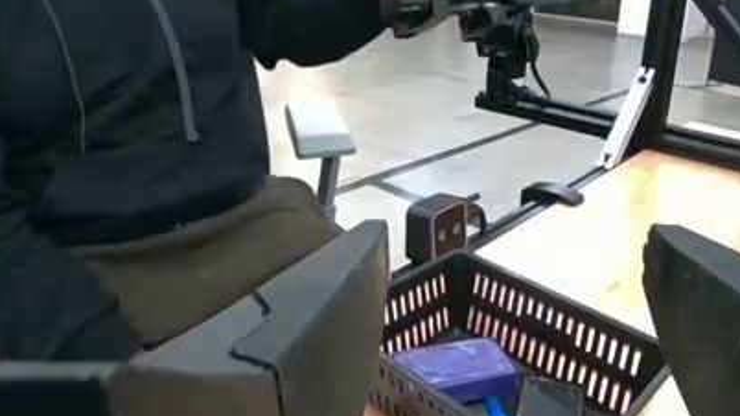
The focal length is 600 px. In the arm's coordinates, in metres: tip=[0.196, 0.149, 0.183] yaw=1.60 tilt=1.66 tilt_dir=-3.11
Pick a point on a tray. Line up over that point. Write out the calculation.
Tray: pixel (455, 300)
Spot straight below the gripper: below the picture
Error right in the picture ≈ -0.002 m
Error up in the picture ≈ 0.245 m
Picture right, in the arm's axes = (cos(yaw), sin(yaw)) = (cos(1.60), sin(1.60)) = (-0.029, 1.000)
Picture up, in the arm's axes = (-sin(yaw), cos(yaw)) = (-1.000, -0.029)
Move = error right × picture right + error up × picture up = -0.002 × (-0.029, 1.000) + 0.245 × (-1.000, -0.029) = (-0.245, -0.009) m
New position = tip + move = (0.196, 0.149) + (-0.245, -0.009) = (-0.049, 0.140) m
Distance to move = √((-0.245)² + (-0.009)²) = 0.245 m
Already lined up (within 0.02 m)? 0.245 ≥ 0.02, so no
